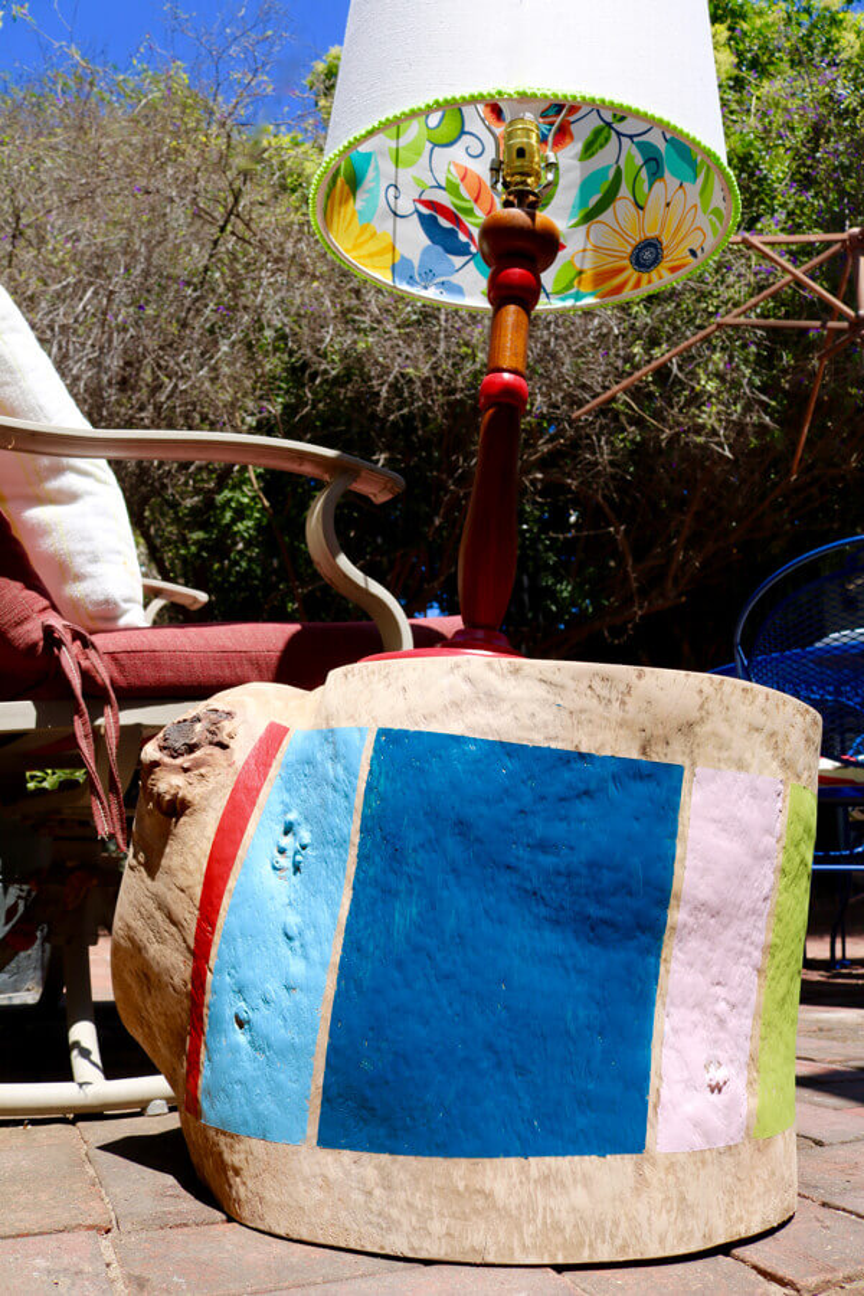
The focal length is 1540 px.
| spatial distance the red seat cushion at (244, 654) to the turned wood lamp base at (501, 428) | 35 centimeters. |
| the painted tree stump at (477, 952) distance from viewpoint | 107 centimeters. |
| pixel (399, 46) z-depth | 130 centimeters. |
